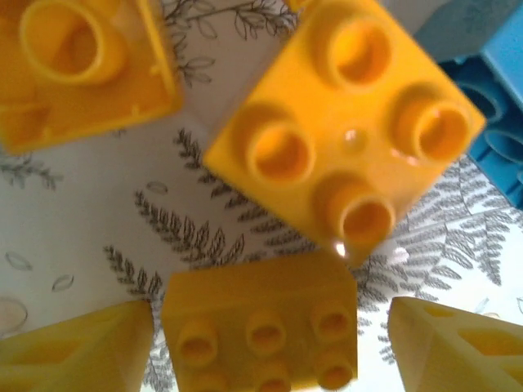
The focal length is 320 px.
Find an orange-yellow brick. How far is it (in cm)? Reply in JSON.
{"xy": [353, 122], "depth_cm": 4.4}
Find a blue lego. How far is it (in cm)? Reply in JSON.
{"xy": [471, 69], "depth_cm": 6.6}
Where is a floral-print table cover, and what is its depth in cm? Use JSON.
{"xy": [115, 211], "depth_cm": 8.4}
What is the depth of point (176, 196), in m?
0.085
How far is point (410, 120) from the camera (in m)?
0.044
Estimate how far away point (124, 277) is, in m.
0.090
